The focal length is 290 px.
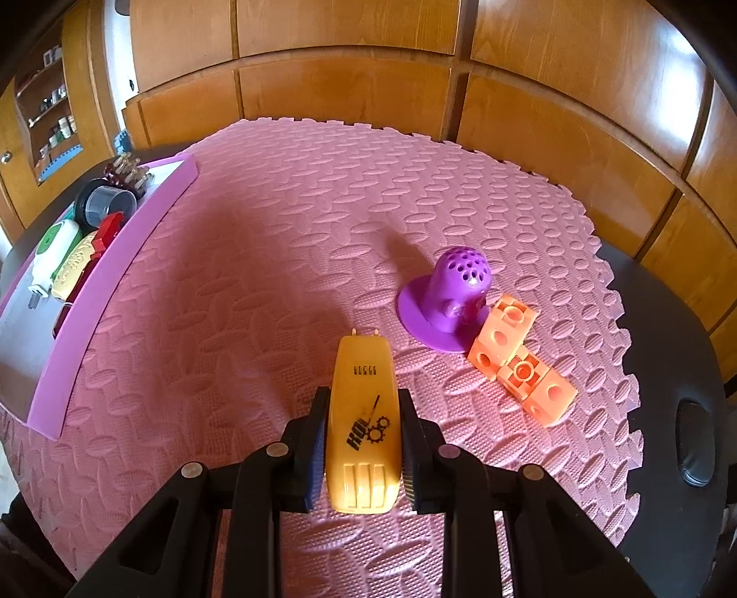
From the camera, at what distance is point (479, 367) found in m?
0.14

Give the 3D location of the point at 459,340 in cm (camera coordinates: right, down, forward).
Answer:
(5.0, 2.2, 14.9)

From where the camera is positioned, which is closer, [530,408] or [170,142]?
[530,408]

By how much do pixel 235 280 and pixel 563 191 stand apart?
42.0 cm

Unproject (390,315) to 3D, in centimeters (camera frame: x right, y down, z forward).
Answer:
(1.2, 1.0, 16.1)

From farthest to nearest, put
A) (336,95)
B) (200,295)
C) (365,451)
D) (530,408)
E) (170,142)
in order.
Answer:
(170,142) > (336,95) > (200,295) > (530,408) > (365,451)

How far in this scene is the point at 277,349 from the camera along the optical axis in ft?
0.46

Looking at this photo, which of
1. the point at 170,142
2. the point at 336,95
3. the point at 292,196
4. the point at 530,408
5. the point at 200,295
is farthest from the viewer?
the point at 170,142

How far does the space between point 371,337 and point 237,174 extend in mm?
255

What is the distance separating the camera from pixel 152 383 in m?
0.12

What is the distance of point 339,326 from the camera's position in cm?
15.4

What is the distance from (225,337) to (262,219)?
0.11 m

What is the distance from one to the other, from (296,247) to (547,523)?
198 mm

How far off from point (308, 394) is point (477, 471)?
8.7cm

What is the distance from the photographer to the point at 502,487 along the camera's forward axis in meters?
0.06

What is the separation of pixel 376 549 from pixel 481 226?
238mm

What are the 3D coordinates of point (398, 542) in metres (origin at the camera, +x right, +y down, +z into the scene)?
(0.013, 0.100, 0.085)

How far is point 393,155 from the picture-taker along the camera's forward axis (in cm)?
30.6

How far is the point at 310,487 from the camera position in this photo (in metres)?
0.07

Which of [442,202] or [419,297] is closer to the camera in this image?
[419,297]

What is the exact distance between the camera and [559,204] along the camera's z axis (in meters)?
0.29

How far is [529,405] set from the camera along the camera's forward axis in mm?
116

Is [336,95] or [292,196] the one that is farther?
[336,95]
